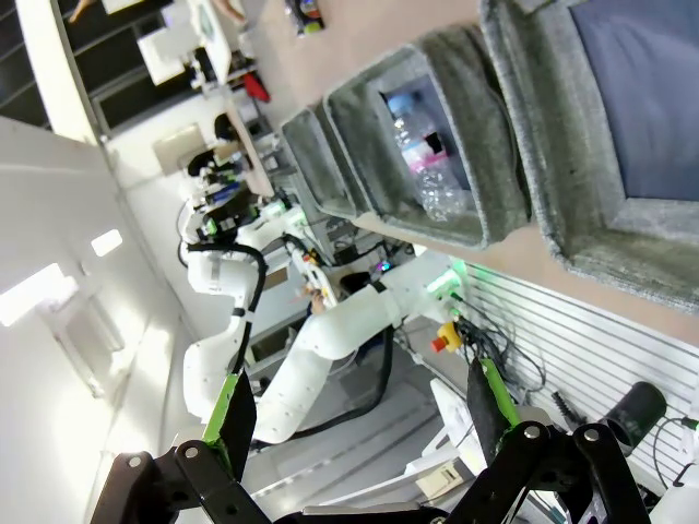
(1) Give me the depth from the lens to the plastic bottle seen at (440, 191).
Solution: Approx. 0.479 m
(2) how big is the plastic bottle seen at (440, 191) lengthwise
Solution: Approx. 0.173 m
